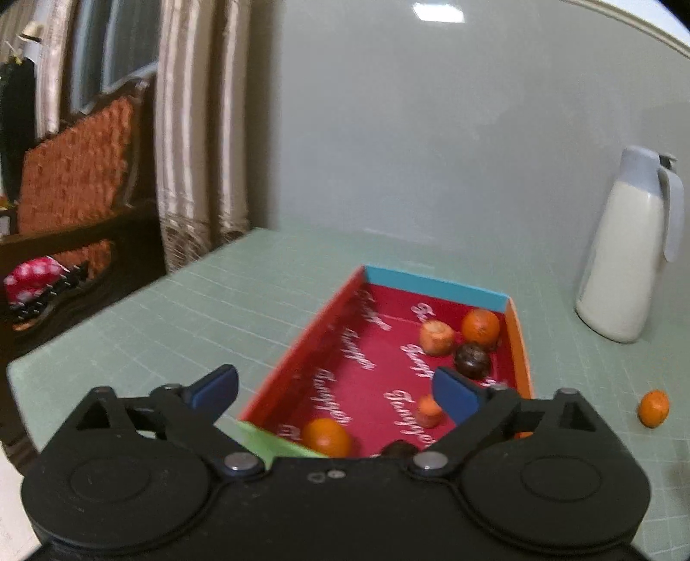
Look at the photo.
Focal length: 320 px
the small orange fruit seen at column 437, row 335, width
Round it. 3 centimeters
